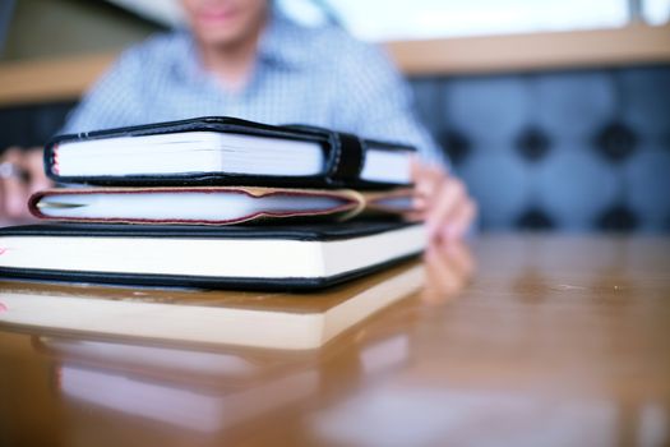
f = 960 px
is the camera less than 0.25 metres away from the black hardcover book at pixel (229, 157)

no

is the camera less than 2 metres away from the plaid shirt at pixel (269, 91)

yes

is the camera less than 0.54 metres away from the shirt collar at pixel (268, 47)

no

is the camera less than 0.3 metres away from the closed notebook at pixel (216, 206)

no

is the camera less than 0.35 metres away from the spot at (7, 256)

no

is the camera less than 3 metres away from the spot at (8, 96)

yes

